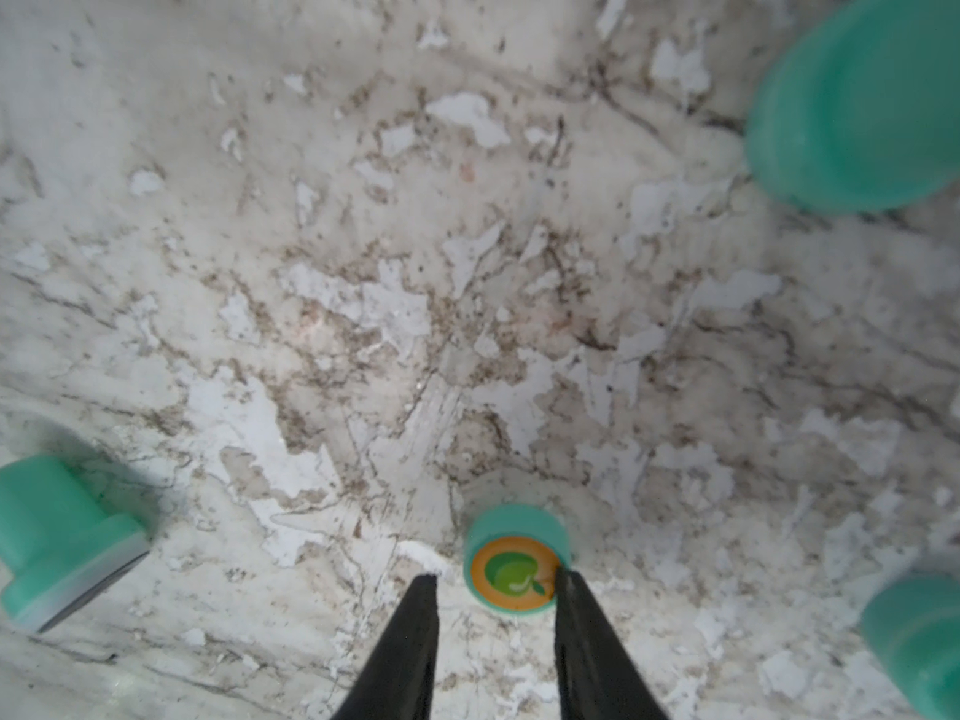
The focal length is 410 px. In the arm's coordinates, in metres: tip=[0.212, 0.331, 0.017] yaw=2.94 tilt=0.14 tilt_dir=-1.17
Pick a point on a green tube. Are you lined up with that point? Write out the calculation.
Green tube: pixel (921, 93)
Going straight down, the gripper lands at: (488, 590)
Error right in the image: about 0.048 m
Error up in the image: about 0.090 m
Image right, in the arm's axes = (cos(yaw), sin(yaw)) = (cos(2.94), sin(2.94)) = (-0.980, 0.200)
Image up, in the arm's axes = (-sin(yaw), cos(yaw)) = (-0.200, -0.980)
Move = error right * image right + error up * image up = 0.048 * (-0.980, 0.200) + 0.090 * (-0.200, -0.980) = (-0.065, -0.079) m
Target = tip + move = (0.212, 0.331) + (-0.065, -0.079) = (0.147, 0.252) m
Distance to move = sqrt((-0.065)^2 + (-0.079)^2) = 0.102 m
Lined up (within 0.02 m)? 0.102 >= 0.02, so no
